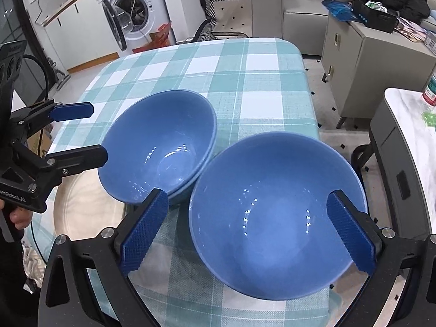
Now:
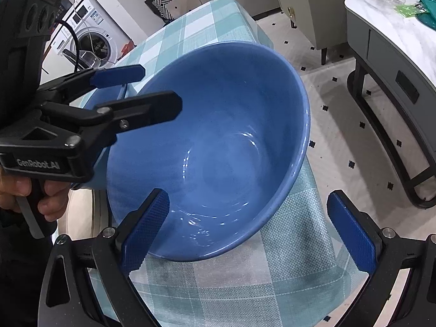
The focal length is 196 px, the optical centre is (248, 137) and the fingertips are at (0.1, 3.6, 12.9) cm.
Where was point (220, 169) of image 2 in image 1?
[269, 227]
